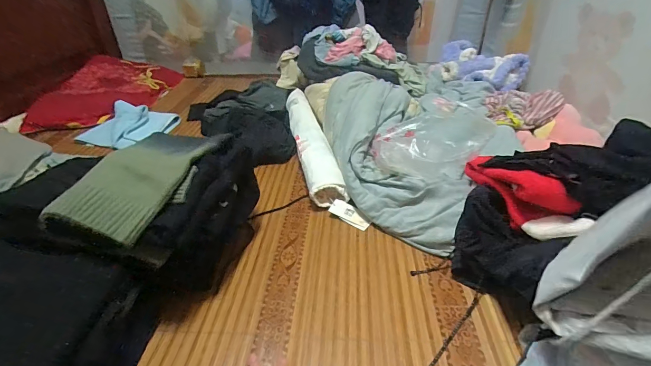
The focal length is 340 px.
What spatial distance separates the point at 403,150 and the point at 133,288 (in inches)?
24.47

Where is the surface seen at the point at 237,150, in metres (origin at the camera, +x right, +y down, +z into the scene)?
(-0.191, -0.070, 0.729)

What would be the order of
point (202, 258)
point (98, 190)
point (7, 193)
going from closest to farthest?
point (98, 190)
point (202, 258)
point (7, 193)

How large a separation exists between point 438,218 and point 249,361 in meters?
0.480

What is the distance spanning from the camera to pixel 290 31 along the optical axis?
1.666m

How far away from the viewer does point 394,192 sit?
83.7 cm

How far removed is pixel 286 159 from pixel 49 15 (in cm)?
121.5

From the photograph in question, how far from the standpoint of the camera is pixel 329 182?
2.969 ft

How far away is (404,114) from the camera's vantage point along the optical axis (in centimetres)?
119.6

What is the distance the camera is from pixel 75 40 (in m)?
1.577

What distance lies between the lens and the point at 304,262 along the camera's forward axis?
0.754 meters

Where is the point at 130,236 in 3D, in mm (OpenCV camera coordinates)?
(-314, 86, 543)

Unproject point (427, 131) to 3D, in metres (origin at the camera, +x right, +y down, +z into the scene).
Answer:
(0.287, -0.145, 0.953)

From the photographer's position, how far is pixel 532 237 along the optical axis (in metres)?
0.590

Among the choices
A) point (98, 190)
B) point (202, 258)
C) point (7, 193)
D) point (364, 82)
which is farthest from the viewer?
point (364, 82)

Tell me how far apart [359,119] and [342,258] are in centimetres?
44.1

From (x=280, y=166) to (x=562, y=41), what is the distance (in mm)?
1015

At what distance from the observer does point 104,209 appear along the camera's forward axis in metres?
0.568

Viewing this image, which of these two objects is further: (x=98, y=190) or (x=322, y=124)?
(x=322, y=124)

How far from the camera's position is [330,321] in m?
0.633

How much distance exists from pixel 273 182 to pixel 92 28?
4.587ft

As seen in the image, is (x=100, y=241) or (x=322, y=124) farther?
(x=322, y=124)

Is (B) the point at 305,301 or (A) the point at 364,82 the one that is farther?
(A) the point at 364,82
